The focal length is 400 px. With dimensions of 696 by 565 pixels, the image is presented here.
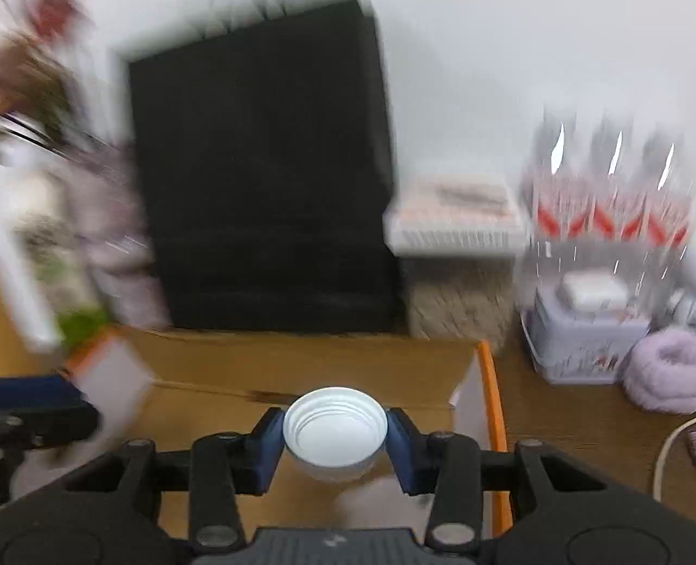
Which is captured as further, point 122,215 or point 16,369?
point 122,215

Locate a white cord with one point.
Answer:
(675, 434)

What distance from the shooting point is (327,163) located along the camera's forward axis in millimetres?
309

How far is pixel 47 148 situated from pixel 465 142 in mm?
463

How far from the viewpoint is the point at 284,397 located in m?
0.333

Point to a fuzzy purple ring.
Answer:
(670, 374)

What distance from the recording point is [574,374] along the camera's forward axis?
1.018 feet

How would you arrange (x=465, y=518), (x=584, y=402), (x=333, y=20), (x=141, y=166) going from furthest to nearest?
(x=141, y=166) > (x=584, y=402) > (x=333, y=20) > (x=465, y=518)

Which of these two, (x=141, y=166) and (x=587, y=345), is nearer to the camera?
(x=587, y=345)

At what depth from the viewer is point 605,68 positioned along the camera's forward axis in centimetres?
29.5

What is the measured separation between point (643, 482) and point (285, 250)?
13.94 inches

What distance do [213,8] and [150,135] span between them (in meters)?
0.170

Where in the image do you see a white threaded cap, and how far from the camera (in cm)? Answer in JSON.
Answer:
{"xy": [334, 428], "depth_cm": 13.0}

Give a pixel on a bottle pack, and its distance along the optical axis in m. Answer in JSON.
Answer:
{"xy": [610, 195], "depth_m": 0.324}

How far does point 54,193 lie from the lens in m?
0.370

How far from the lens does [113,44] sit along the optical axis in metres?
0.386

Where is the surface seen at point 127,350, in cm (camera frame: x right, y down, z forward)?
(-20.6, 6.0, 33.4)

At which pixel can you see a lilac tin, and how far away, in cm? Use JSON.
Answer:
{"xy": [583, 336], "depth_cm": 29.4}

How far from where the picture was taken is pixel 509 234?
0.256 meters

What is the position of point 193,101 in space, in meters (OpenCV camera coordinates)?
(-0.133, -0.161, 0.311)

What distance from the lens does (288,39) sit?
26.7 cm

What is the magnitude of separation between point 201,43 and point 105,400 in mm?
318
